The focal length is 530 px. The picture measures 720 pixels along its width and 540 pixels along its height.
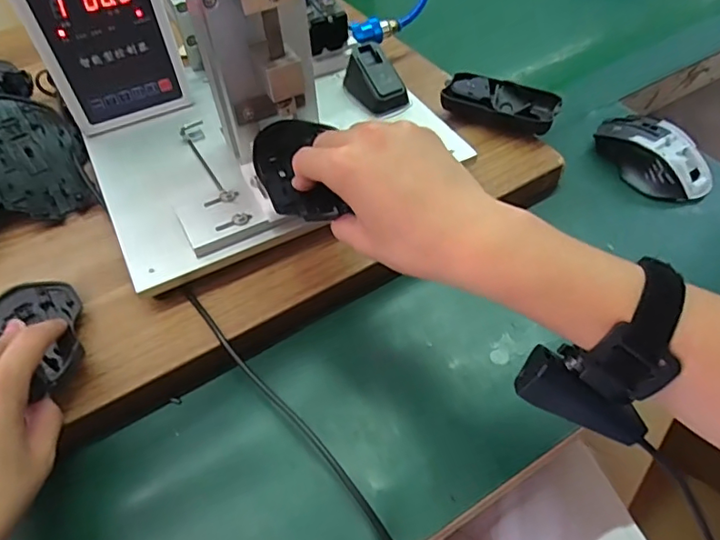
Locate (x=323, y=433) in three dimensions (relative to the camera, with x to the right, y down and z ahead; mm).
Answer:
(-25, 111, 360)

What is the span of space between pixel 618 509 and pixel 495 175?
0.32m

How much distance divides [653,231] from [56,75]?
1.782ft

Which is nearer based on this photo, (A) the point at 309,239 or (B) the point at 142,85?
(A) the point at 309,239

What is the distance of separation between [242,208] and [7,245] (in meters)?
0.21

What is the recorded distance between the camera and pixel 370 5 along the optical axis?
86.6 centimetres

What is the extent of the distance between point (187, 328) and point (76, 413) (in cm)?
8.9

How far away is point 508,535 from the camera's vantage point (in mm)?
469

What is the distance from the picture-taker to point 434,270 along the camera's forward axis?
0.30m

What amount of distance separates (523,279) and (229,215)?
0.24m

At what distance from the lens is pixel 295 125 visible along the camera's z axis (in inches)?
17.12

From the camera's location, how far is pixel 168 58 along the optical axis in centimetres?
48.9

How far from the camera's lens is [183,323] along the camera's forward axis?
1.302 ft

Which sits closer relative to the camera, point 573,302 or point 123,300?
point 573,302

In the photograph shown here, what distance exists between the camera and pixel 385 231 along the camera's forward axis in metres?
0.30

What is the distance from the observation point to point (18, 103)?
0.47 metres

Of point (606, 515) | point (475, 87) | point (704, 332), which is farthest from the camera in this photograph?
point (475, 87)

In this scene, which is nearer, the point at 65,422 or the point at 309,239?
the point at 65,422

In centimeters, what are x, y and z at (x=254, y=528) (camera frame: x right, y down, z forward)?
(-6.6, 16.2, 33.2)

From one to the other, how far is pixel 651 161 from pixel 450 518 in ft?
1.20

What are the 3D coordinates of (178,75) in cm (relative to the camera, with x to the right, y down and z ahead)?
(-17.2, -18.4, 50.3)

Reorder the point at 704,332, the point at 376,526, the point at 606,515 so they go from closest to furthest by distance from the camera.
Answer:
the point at 704,332 → the point at 376,526 → the point at 606,515

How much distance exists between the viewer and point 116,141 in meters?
0.50
